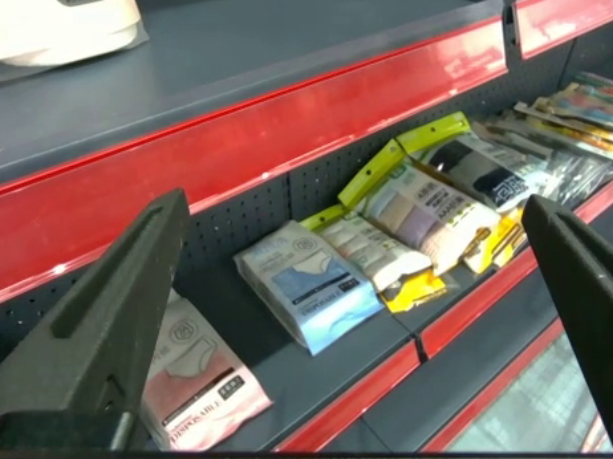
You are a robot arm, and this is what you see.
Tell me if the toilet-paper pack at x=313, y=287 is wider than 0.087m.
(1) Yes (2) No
1
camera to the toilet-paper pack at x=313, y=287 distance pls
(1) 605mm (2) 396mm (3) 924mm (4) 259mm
1
